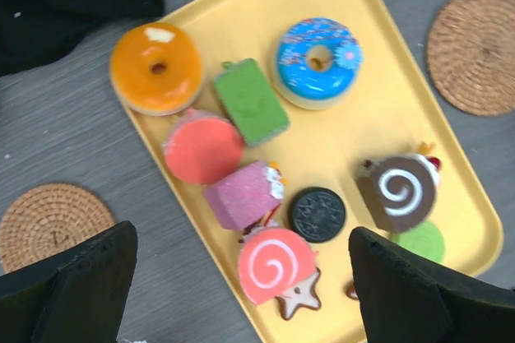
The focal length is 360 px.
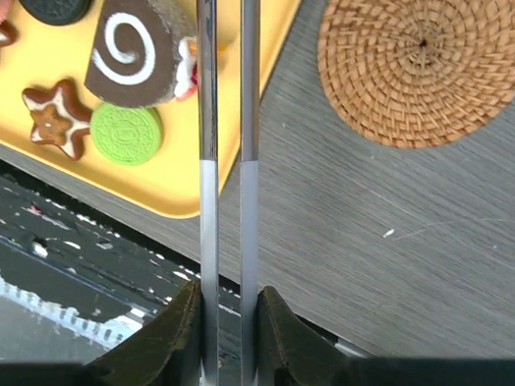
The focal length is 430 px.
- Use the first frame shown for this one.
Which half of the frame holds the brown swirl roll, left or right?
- right
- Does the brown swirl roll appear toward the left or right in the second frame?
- left
